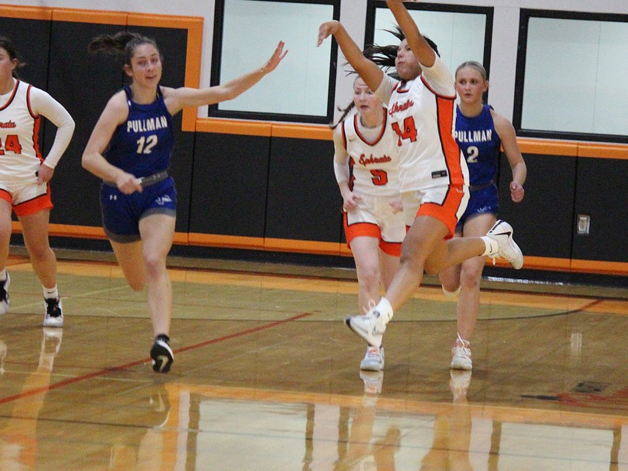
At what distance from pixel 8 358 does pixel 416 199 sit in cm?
227

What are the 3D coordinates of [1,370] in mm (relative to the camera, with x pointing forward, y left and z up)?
(11291, 1522, -659)

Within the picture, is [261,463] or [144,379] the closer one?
[261,463]

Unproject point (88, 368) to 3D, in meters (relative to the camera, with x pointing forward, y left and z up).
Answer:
(11.67, 1.14, -0.67)

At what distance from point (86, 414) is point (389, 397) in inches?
79.6

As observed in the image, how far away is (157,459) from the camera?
8060mm

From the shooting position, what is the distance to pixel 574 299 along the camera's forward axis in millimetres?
21238

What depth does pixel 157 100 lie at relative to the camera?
12219mm

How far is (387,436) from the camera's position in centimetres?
924

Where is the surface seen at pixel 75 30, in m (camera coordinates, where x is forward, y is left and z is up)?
(23.87, 2.46, 2.11)

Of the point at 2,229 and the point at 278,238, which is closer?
the point at 2,229

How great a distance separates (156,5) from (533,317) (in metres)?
7.29

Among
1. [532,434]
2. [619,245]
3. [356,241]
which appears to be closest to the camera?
[532,434]

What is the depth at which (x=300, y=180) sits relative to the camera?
2380 cm

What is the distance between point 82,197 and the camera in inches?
958

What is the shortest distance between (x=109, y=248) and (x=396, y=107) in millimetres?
13089

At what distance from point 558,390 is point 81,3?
13.0m

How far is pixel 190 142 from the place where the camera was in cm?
2398

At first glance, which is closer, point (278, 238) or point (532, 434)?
point (532, 434)

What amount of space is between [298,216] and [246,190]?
1.98 feet

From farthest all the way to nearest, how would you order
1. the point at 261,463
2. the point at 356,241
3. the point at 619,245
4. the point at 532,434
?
1. the point at 619,245
2. the point at 356,241
3. the point at 532,434
4. the point at 261,463

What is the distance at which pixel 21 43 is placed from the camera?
24.1 meters

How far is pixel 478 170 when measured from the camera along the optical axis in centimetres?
1344
